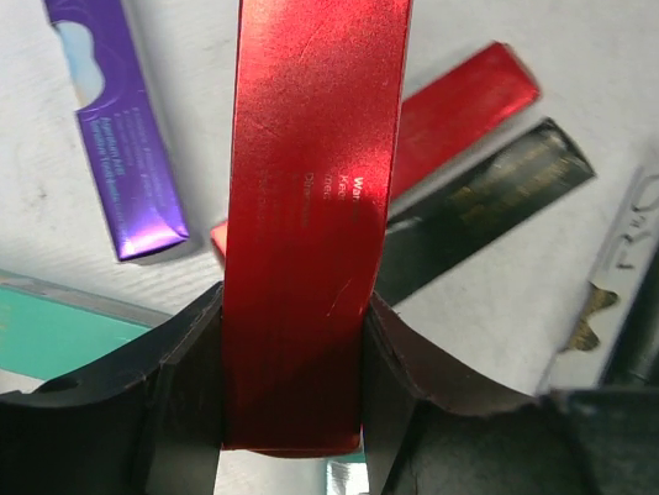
<question>Let me know the depth of the surface at 586,179. Report lengths in cm.</question>
<answer>25.9 cm</answer>
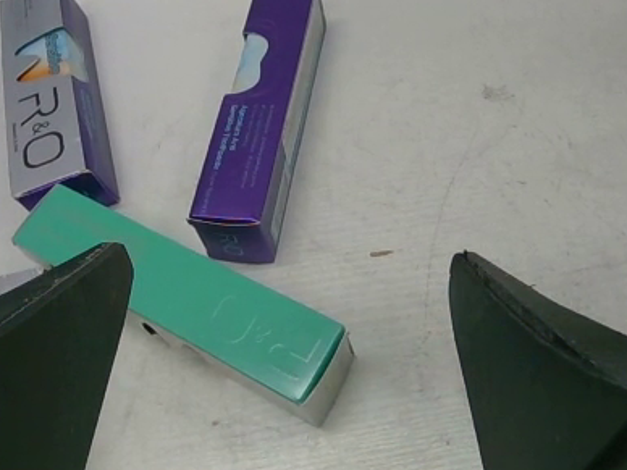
<question>Let me know the depth of the surface at 420,333. Report lengths in cm.</question>
<answer>32.8 cm</answer>
